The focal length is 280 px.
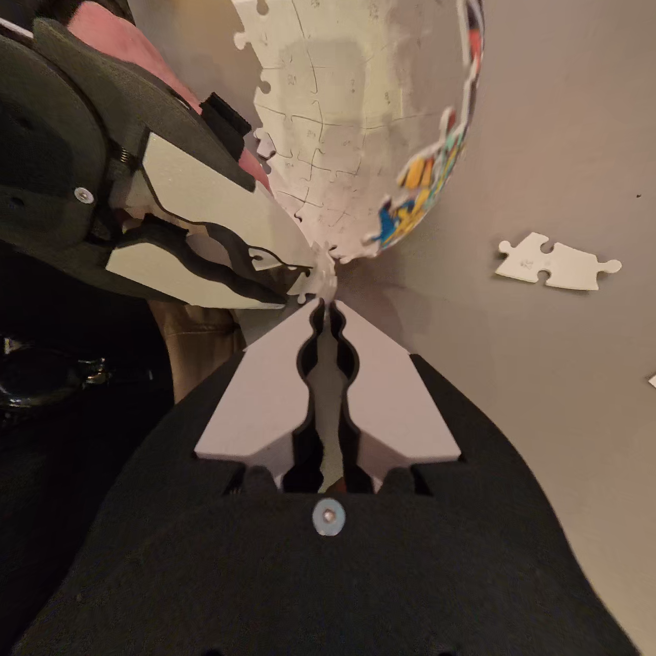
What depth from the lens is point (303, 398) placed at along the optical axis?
78mm

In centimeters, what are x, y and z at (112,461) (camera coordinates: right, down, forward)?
(-12.3, 7.6, 15.7)

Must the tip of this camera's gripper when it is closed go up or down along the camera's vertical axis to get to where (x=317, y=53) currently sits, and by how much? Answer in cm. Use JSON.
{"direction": "up", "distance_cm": 11.5}

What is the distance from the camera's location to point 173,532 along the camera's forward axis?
0.047 m

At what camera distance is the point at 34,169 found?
100mm

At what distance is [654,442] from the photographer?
0.113 m

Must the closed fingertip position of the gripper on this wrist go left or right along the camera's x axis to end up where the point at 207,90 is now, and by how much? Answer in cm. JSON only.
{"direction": "left", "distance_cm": 10.5}

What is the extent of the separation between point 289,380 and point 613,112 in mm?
195

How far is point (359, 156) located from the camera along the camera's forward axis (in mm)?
155

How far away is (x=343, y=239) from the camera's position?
0.545ft

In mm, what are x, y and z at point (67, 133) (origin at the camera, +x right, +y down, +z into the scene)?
(-90, -67, 95)

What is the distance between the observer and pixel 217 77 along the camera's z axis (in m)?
0.236

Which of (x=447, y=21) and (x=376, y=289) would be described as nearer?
(x=447, y=21)

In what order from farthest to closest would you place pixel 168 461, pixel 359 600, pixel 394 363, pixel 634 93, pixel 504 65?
pixel 504 65 → pixel 634 93 → pixel 394 363 → pixel 168 461 → pixel 359 600

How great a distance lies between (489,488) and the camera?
0.058 metres

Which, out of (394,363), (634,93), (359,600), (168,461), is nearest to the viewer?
(359,600)

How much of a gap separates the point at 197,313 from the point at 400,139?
8.07 inches

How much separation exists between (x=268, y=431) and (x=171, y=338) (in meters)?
0.182

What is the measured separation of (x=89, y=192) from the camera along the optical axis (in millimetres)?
109

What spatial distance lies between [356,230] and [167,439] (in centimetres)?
14.0

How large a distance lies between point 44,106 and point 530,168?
20.3 cm

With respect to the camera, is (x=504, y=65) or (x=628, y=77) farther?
(x=504, y=65)

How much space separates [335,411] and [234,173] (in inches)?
5.20

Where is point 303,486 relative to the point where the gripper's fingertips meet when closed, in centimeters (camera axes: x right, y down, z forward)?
(-1.5, 10.9, 1.2)

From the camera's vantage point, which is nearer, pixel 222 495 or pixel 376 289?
pixel 222 495

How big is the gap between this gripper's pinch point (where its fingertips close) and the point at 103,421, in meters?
0.145

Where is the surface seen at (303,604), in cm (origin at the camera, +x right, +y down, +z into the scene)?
(-0.4, 4.0, 4.0)
